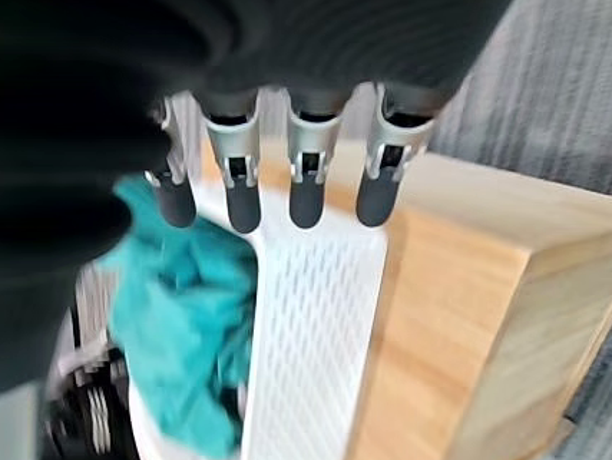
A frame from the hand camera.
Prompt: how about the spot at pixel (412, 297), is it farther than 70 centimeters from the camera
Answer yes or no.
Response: no

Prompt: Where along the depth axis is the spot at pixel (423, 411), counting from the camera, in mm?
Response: That's 347 millimeters.

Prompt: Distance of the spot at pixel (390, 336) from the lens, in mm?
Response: Somewhere near 362 millimeters.

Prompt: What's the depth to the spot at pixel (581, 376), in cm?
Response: About 52.8 centimeters from the camera.

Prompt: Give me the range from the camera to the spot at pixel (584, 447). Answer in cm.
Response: The depth is 62.6 centimeters.

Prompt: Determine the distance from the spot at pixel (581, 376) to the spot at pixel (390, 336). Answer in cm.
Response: 30.3 centimeters

